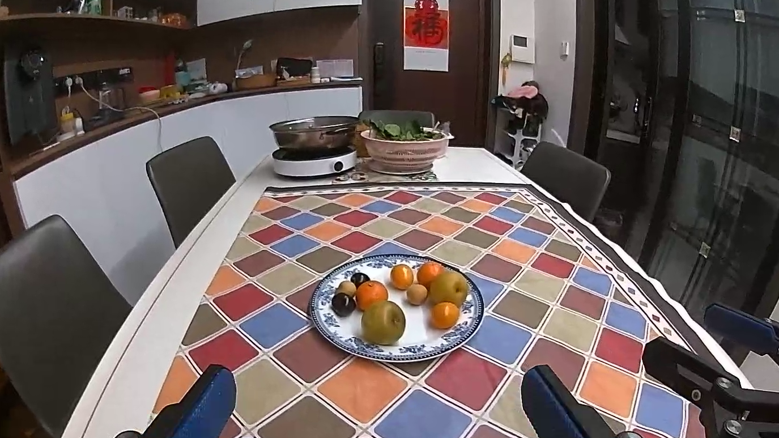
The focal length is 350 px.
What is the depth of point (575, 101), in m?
1.63
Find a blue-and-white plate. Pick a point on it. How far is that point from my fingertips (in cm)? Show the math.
Where the fingertips would meet: at (378, 359), depth ≈ 13.1 cm
Blue-and-white plate: at (421, 343), depth ≈ 38.1 cm
Forward = object depth - fingertip depth = 38.1 - 13.1 = 25.0 cm
Right of the fingertips ≈ 4.8 cm
Down from the fingertips ≈ 4.8 cm
Straight-line distance = √(forward² + right² + down²) = √(25.0² + 4.8² + 4.8²) = 25.9 cm
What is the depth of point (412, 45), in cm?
210.5
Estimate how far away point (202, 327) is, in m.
0.41
